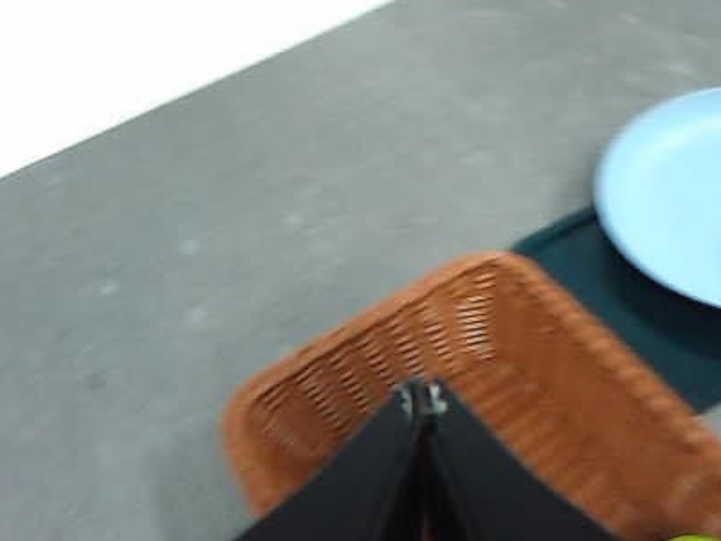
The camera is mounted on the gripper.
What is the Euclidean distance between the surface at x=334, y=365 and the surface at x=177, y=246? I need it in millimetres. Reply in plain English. The distance separating the surface at x=334, y=365 and the surface at x=177, y=246 is roughly 227 mm.
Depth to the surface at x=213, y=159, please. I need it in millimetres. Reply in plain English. The surface at x=213, y=159 has a depth from the camera of 699 mm.
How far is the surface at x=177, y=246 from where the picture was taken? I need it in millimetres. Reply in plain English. From the lens, the surface at x=177, y=246 is about 638 mm away.
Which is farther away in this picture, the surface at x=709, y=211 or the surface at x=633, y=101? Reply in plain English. Of the surface at x=709, y=211 and the surface at x=633, y=101, the one sitting further away is the surface at x=633, y=101.
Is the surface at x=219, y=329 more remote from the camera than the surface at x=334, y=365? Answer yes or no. yes
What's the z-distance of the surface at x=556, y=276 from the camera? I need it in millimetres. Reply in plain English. The surface at x=556, y=276 has a depth from the camera of 526 mm.
